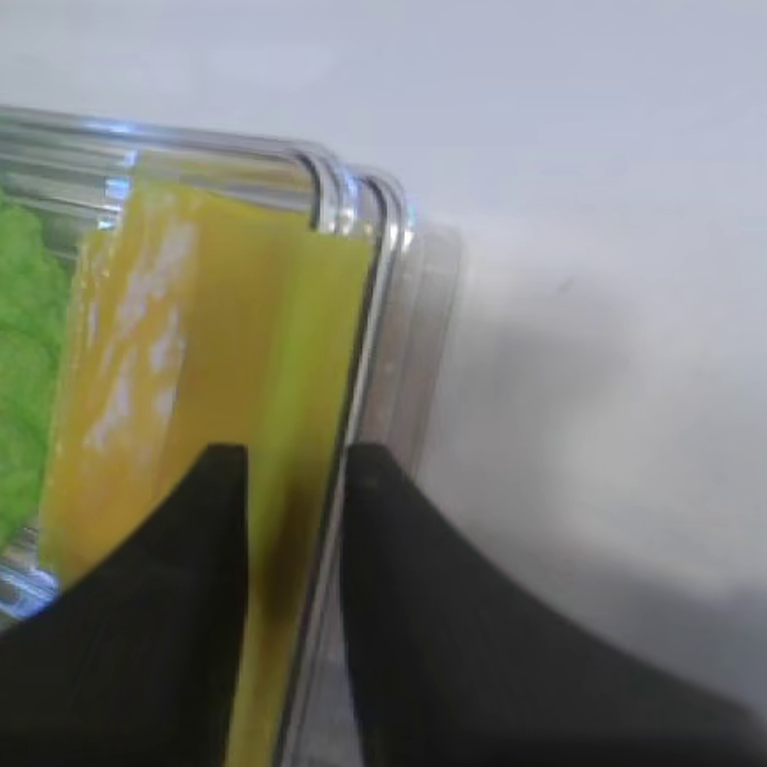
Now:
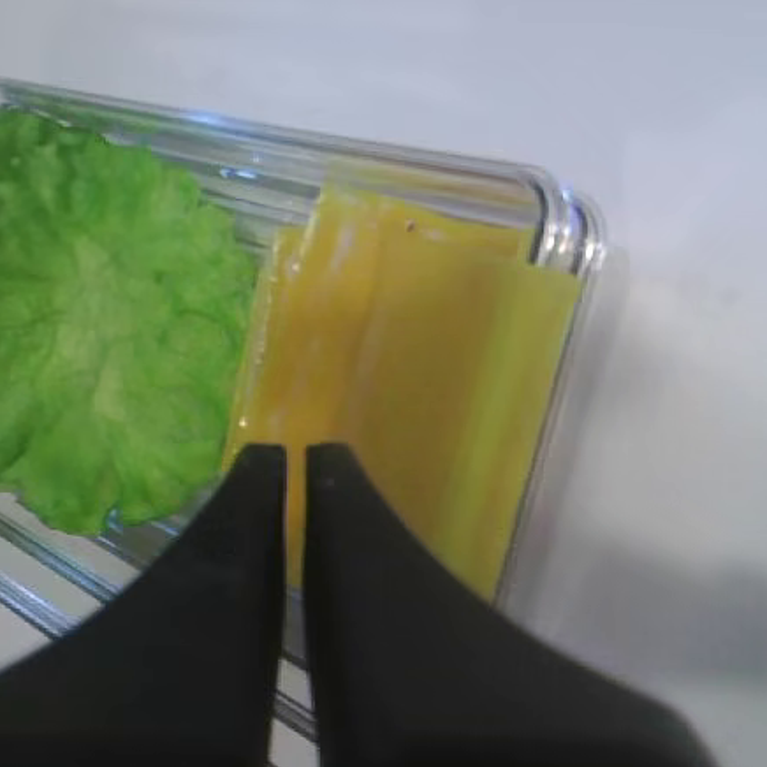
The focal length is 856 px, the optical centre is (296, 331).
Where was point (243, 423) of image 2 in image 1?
[59, 447]
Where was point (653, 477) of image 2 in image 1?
[498, 476]
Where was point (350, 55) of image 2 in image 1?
[170, 40]
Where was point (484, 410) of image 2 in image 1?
[273, 416]
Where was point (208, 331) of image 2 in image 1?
[23, 348]
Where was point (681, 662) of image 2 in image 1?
hidden
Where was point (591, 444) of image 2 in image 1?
[435, 444]
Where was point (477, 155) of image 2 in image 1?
[304, 141]
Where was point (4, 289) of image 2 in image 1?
out of view
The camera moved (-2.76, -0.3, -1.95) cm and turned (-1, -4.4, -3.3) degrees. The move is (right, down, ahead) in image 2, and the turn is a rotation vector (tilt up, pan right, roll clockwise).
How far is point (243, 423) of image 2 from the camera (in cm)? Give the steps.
Match in image 1: (59, 447)
Lens distortion: small
With the camera's turn undone = (59, 447) rotated by (1, 4.4, 3.3) degrees = (123, 418)
Parallax in x = 123 − 243 = -120 px
Pixels from centre = 123 − 296 = -173 px
Depth = (focal length × move right − pixels from centre × move ahead) ÷ parallax = (856 × (-2.76) − (-173) × (-1.95)) ÷ (-120) = (-2362.56 − 337.35) ÷ (-120) = -2699.91 ÷ (-120) = 22.5 cm
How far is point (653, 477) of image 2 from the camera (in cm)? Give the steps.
Match in image 1: (498, 476)
Lens distortion: small
With the camera's turn undone = (498, 476) rotated by (1, 4.4, 3.3) degrees = (560, 477)
Parallax in x = 560 − 653 = -93 px
Pixels from centre = 560 − 296 = 264 px
Depth = (focal length × move right − pixels from centre × move ahead) ÷ parallax = (856 × (-2.76) − 264 × (-1.95)) ÷ (-93) = (-2362.56 − (-514.8)) ÷ (-93) = -1847.76 ÷ (-93) = 19.9 cm
